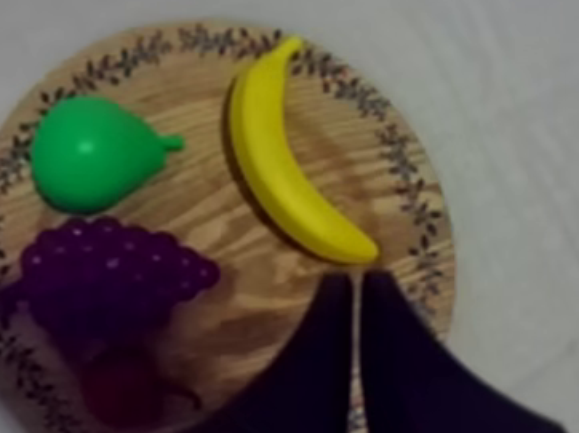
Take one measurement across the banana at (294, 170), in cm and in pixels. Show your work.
Physical size ~ 13.6 cm
Opposite edges: (255, 62), (327, 260)
Size in the image = sqrt((327 - 255)**2 + (260 - 62)**2) = 211 px
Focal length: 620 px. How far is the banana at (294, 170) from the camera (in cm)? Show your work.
Distance = focal length * physical size / size in the image = 620 * 13.6 / 211 = 40.0 cm
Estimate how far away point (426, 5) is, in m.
0.486
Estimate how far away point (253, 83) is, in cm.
38.9
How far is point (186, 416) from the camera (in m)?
0.356
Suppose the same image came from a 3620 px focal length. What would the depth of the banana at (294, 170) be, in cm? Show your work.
Distance = focal length * physical size / size in the image = 3620 * 13.6 / 211 = 233.3 cm
